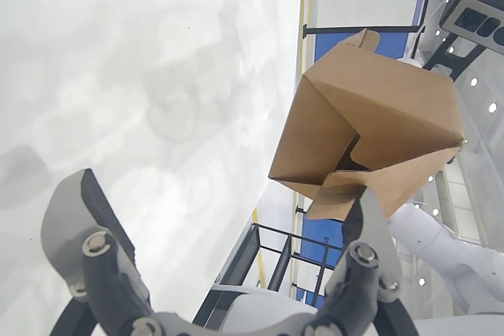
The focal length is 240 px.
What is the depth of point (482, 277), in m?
0.444
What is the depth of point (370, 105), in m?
0.116
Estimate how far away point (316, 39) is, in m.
2.622
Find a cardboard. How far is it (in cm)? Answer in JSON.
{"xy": [401, 110], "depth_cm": 11.1}
